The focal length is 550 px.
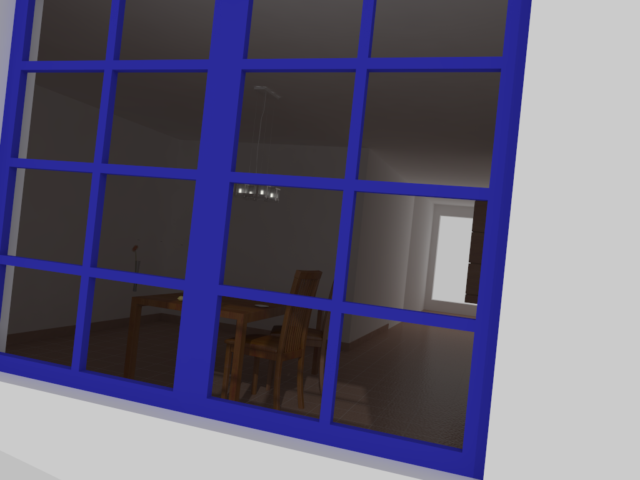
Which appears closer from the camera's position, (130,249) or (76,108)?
(76,108)

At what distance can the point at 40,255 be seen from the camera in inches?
219

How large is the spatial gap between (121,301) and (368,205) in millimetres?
3285

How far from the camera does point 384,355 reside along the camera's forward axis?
6.71 metres

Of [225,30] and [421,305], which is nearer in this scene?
[225,30]

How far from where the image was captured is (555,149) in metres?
1.28

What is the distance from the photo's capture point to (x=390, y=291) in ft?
29.5

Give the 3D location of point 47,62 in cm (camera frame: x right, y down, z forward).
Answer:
(-92, -60, 188)

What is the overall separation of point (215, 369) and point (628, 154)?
176 inches

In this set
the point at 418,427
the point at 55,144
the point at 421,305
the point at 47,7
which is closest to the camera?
the point at 47,7

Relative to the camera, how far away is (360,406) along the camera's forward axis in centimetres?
444

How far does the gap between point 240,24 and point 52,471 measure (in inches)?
58.0

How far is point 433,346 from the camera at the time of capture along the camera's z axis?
25.6 ft

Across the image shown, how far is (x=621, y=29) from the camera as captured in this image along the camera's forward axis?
1.25 meters

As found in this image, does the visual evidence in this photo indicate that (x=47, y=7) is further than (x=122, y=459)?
Yes

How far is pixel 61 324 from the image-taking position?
5.91m

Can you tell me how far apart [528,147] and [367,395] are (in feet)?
12.5

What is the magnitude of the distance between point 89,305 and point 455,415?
3.46m

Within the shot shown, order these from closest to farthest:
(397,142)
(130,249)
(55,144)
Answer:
1. (55,144)
2. (397,142)
3. (130,249)

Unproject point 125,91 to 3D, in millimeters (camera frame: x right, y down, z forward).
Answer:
(-1829, -1394, 5206)

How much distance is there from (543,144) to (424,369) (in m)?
5.20

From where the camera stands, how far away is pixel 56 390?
5.71 feet

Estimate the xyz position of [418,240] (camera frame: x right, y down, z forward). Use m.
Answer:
(2.00, 0.01, 11.27)
